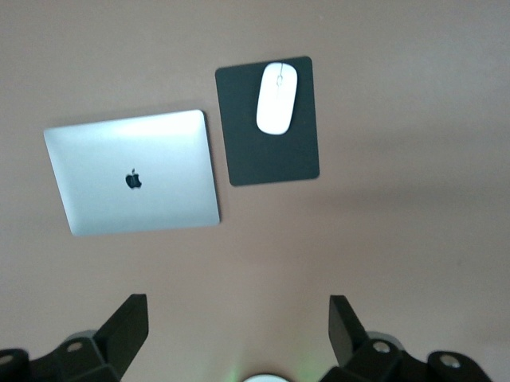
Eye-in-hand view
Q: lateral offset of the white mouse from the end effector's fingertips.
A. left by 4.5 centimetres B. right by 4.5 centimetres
B. right by 4.5 centimetres
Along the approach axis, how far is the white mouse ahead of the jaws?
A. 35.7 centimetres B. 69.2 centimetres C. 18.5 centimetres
A. 35.7 centimetres
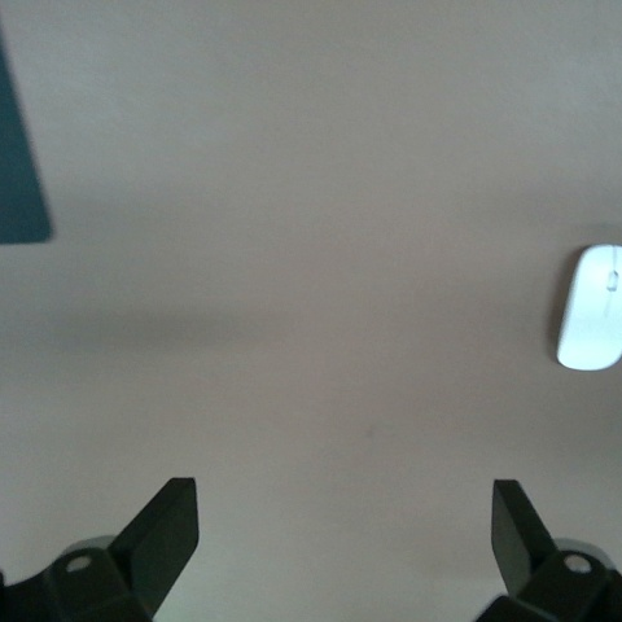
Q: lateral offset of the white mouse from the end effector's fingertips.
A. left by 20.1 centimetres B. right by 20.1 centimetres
B. right by 20.1 centimetres
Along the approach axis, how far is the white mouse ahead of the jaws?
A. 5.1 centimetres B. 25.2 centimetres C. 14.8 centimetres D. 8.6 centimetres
B. 25.2 centimetres
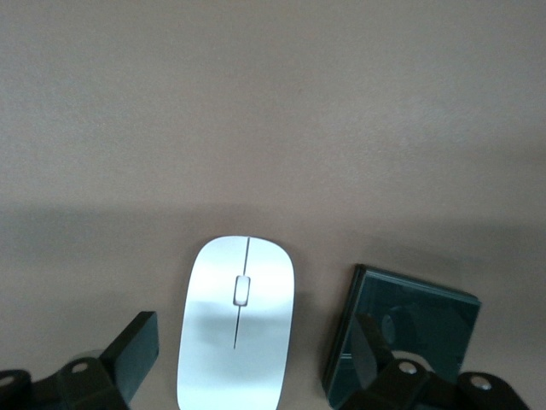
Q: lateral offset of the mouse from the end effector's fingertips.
Left by 0.8 centimetres.
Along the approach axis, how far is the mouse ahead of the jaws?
0.7 centimetres.
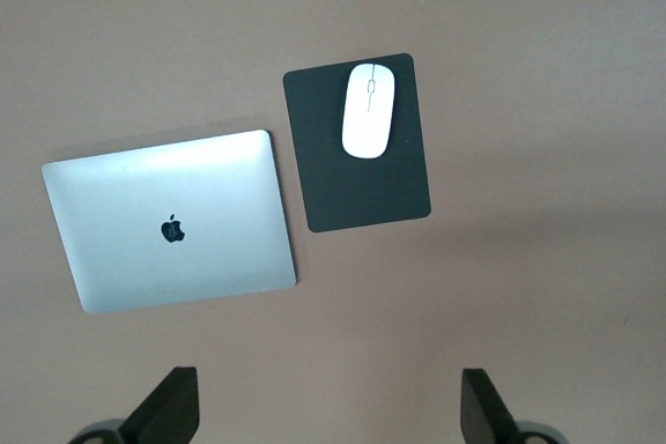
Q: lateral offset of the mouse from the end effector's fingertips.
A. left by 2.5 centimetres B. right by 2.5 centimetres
B. right by 2.5 centimetres
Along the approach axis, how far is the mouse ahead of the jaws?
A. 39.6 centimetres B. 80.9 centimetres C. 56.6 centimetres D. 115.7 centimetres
A. 39.6 centimetres
